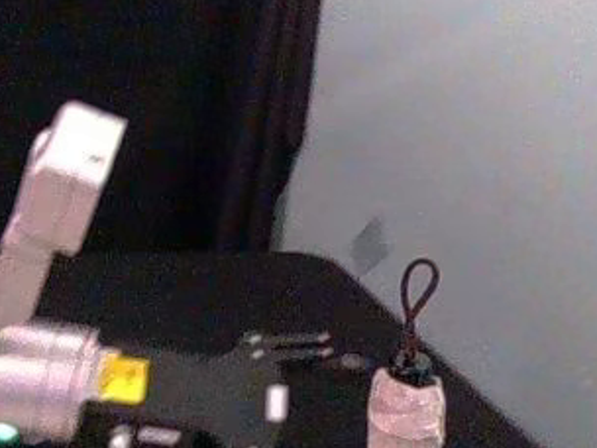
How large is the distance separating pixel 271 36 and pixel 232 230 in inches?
10.19

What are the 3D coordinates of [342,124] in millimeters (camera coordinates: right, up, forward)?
(55, 118, 930)

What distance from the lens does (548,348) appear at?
0.64 meters

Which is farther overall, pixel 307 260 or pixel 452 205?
pixel 307 260

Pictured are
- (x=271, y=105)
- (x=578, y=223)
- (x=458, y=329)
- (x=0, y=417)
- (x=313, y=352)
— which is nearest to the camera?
(x=0, y=417)

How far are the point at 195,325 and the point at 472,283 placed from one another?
0.27 metres

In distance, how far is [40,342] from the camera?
370 millimetres

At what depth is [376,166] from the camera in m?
0.87

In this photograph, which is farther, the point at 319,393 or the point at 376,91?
the point at 376,91

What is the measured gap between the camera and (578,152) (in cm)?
60.9

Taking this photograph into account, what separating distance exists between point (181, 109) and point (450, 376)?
488 mm

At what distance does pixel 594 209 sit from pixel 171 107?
0.57 metres

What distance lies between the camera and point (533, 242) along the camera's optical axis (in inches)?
25.76

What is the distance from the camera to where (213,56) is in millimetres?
983

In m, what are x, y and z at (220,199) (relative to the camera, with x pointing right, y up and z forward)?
(-0.100, 0.032, 1.036)

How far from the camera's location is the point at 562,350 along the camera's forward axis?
2.048 feet

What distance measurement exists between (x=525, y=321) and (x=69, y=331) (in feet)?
1.37

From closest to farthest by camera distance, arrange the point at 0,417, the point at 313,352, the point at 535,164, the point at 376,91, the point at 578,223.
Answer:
the point at 0,417
the point at 313,352
the point at 578,223
the point at 535,164
the point at 376,91

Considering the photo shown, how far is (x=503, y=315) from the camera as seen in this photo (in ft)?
2.25

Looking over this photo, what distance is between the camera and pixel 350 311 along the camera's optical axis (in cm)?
81.9

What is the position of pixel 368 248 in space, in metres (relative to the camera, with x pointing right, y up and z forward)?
(0.081, -0.028, 0.882)

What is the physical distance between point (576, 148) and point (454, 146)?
0.501ft

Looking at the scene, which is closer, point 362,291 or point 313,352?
point 313,352
